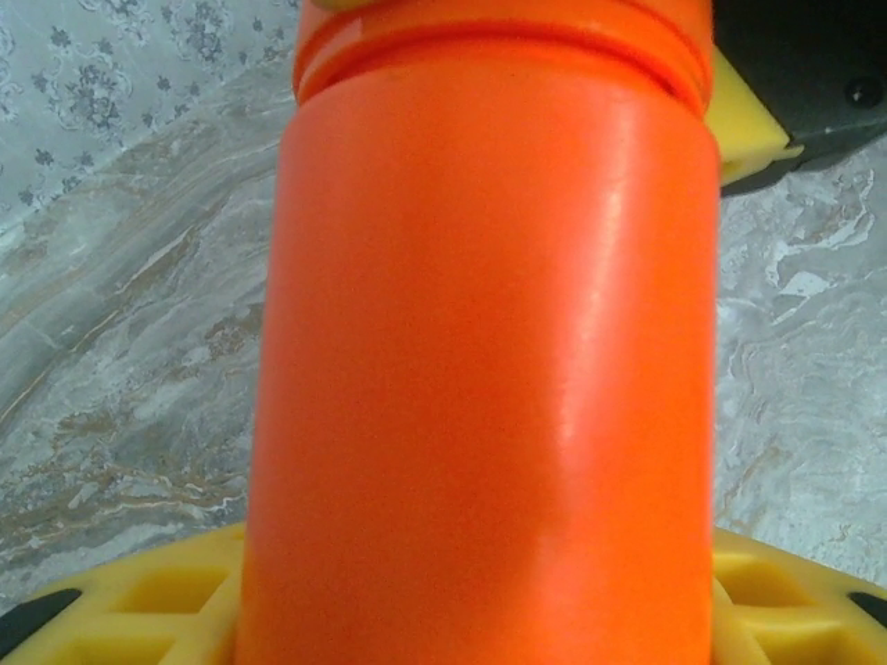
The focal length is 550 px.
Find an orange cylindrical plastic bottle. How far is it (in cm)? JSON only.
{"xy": [485, 347], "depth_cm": 4.7}
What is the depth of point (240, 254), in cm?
37.9
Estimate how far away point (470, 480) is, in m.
0.05
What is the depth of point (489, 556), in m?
0.05
